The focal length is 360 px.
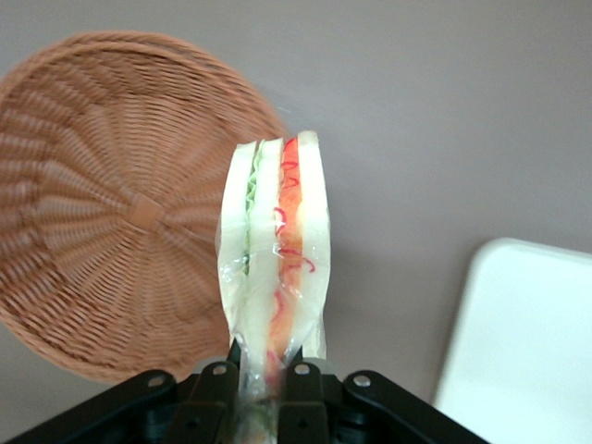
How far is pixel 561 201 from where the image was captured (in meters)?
0.345

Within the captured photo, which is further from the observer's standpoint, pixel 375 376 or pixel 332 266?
pixel 332 266

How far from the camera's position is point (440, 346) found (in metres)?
0.363

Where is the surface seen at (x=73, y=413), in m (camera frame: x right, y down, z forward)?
(-0.060, 0.050, 0.096)

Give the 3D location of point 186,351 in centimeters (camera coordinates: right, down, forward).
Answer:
(-10.1, 11.2, 32.2)

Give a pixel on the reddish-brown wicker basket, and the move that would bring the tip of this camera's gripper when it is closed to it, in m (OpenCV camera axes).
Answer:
[111, 213], offset (-0.165, -0.065, 0.175)

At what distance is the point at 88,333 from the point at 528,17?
0.499 meters

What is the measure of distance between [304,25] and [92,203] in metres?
0.258

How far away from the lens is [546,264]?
349mm

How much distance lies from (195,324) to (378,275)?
0.183 m

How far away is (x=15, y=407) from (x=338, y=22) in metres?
0.504

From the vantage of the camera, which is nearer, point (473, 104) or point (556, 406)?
point (473, 104)

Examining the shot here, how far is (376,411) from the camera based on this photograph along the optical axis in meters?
0.096

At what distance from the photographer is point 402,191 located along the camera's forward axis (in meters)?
0.346

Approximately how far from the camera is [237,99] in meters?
0.280

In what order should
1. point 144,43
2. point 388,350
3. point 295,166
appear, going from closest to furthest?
1. point 295,166
2. point 144,43
3. point 388,350

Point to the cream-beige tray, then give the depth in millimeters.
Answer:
(536, 343), 358 millimeters

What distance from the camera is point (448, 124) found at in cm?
33.8

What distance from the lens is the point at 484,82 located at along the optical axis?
13.11 inches

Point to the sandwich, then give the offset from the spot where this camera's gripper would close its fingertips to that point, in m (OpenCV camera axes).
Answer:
[277, 250], offset (0.004, -0.043, -0.022)
